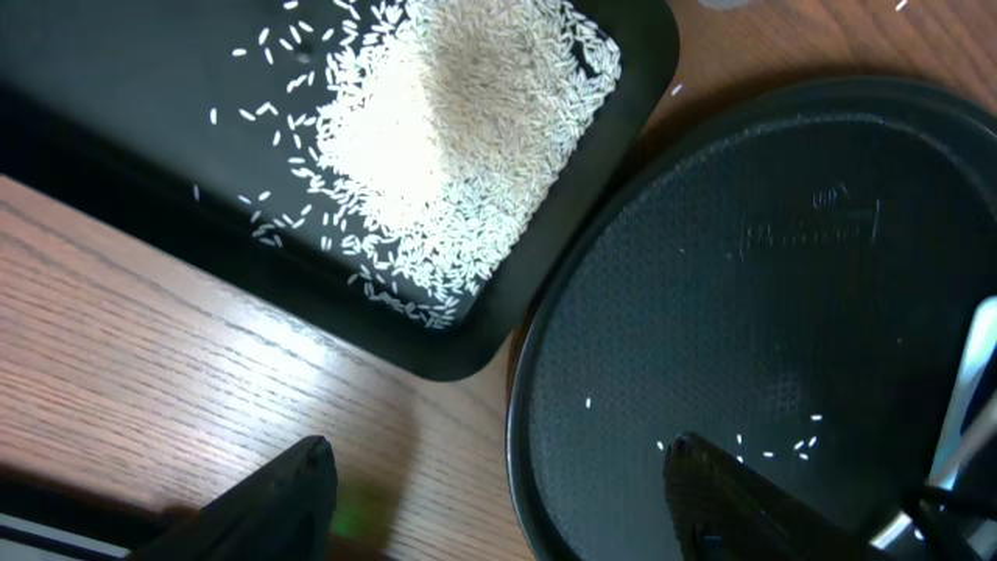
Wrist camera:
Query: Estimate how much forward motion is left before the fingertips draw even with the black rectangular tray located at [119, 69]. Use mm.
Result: About 153mm
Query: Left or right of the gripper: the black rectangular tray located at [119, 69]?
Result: Left
